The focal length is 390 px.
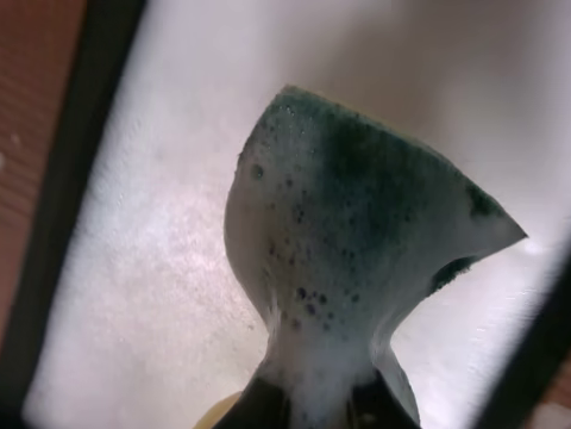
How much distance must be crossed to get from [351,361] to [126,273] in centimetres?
12.6

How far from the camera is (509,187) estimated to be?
14.4cm

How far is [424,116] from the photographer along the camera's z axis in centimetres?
13.5

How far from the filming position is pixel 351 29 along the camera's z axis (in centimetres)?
13.0

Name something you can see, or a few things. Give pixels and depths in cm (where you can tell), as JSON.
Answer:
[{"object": "white dark-rimmed rectangular tray", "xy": [149, 297], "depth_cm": 16.9}, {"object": "foamy green sponge", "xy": [350, 227]}]

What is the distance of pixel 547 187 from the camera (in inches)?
5.64

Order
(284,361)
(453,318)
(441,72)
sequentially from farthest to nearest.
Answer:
(453,318) → (441,72) → (284,361)

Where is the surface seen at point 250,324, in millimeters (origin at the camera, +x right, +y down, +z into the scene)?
(-14, 45, 160)

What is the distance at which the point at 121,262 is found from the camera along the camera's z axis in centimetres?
16.9

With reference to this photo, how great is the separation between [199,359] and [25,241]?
93 mm

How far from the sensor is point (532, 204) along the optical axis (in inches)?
5.74

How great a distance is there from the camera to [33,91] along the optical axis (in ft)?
0.54

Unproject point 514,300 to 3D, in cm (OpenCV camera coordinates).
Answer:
(9.8, 3.7, 15.7)

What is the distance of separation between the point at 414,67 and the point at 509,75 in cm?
3.4

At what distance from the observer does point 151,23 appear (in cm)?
14.5

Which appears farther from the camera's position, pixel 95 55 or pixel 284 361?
pixel 95 55

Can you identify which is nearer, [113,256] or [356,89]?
[356,89]
